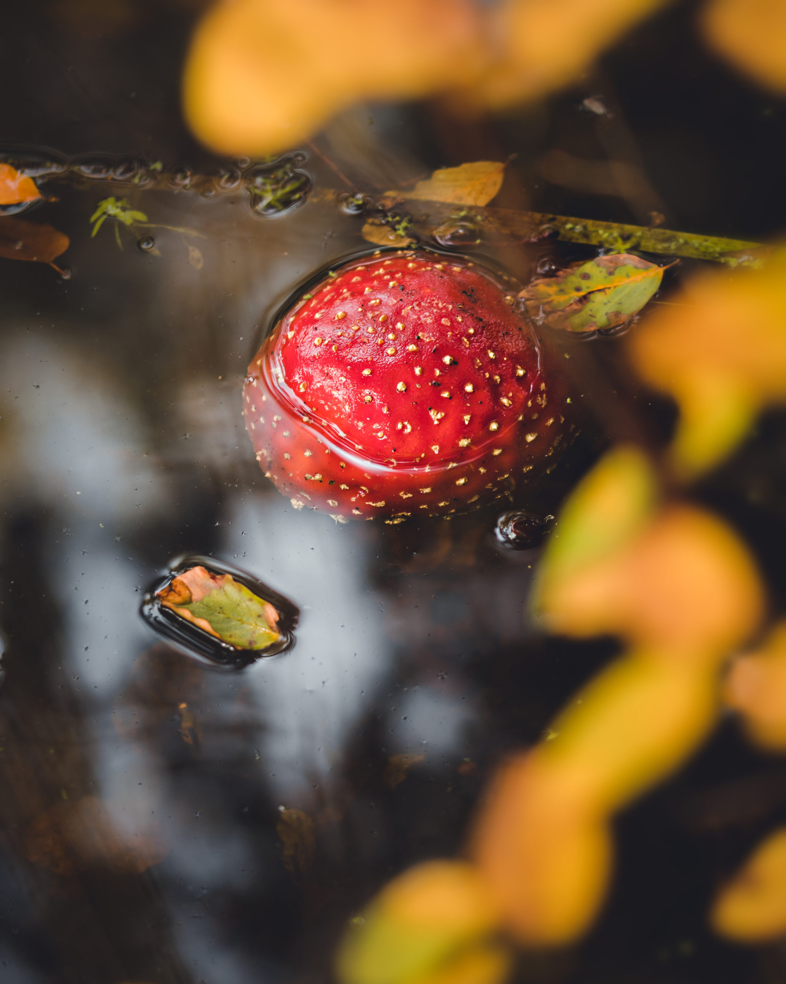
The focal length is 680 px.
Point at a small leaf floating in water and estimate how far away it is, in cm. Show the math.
Location: (593, 292)
Endpoints: (526, 310), (672, 265)
Span in the image = √((672 − 526)² + (310 − 265)²) = 153 px
Actual span ≈ 4.3 cm
Distance from the camera = focal length × actual span / span in the image = 680 × 4.3 / 153 = 19.1 cm
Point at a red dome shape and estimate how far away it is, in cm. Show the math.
Location: (399, 392)
Endpoints: (243, 406), (547, 380)
Span in the image = √((547 − 243)² + (406 − 380)²) = 305 px
Actual span ≈ 7.4 cm
Distance from the camera = focal length × actual span / span in the image = 680 × 7.4 / 305 = 16.5 cm
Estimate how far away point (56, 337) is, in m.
0.199
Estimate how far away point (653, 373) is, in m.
0.199
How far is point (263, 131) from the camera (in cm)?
19.5
